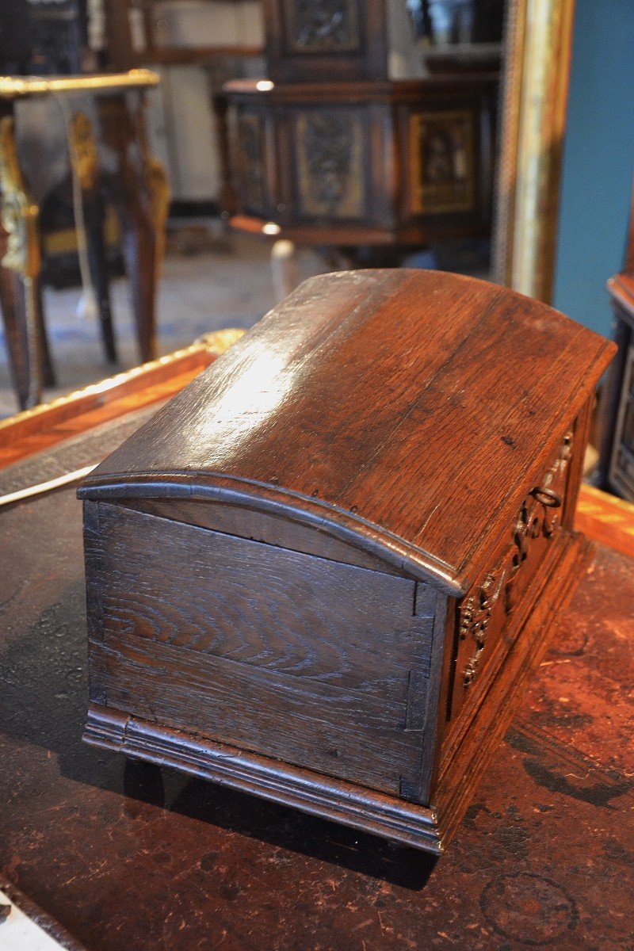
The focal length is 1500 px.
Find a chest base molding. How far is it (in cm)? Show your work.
Pixel: (349, 794)
Opposite edges: (87, 741), (521, 695)
Apparent span = sqrt((521 - 87)^2 + (741 - 695)^2) = 436 px
Actual span: about 38.7 cm
Distance = focal length * actual span / apparent span = 1500 * 38.7 / 436 = 133.1 cm
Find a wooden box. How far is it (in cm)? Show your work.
Pixel: (345, 546)
Opposite edges: (198, 774), (511, 294)
Apparent span = sqrt((511 - 198)^2 + (774 - 294)^2) = 573 px
Actual span: about 49.8 cm
Distance = focal length * actual span / apparent span = 1500 * 49.8 / 573 = 130.4 cm
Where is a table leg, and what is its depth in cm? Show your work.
Pixel: (139, 209)
Opposite edges: (122, 95), (154, 356)
Apparent span = sqrt((154 - 122)^2 + (356 - 95)^2) = 263 px
Actual span: about 53.8 cm
Distance = focal length * actual span / apparent span = 1500 * 53.8 / 263 = 306.8 cm
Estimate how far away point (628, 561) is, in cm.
172.9
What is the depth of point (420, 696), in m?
1.236
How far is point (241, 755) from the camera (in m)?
1.325
